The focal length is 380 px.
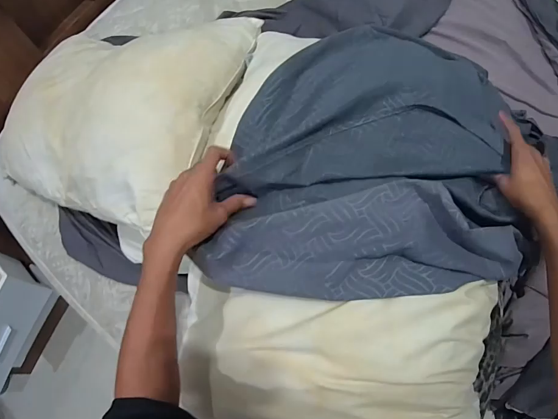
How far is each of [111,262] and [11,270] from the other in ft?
1.806

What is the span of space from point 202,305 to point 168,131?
0.834ft

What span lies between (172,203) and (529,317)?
539mm

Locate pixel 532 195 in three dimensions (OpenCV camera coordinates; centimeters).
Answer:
(28.9, -1.3, 36.0)

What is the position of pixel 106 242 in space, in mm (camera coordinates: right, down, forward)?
(-352, 70, 709)

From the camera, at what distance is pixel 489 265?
0.377 metres

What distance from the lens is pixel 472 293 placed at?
14.53 inches

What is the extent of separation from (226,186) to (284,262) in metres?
0.108

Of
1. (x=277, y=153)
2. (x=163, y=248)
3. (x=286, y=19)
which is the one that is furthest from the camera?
(x=286, y=19)

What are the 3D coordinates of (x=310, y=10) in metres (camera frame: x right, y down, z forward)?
(0.070, -0.478, 0.815)

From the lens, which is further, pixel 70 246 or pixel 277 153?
pixel 70 246

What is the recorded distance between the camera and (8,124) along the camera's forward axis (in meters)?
0.729

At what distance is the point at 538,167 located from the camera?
1.221 ft

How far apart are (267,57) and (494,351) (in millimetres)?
583

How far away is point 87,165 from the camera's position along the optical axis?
57.9 centimetres

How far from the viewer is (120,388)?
0.354 m

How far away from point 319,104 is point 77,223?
592mm

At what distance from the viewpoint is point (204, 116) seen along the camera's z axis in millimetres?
580

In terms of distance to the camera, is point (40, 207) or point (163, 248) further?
point (40, 207)

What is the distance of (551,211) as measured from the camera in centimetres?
34.2

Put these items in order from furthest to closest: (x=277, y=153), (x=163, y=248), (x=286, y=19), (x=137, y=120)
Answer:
1. (x=286, y=19)
2. (x=137, y=120)
3. (x=277, y=153)
4. (x=163, y=248)

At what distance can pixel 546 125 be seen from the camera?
0.667 metres

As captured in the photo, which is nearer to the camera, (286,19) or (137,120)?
(137,120)
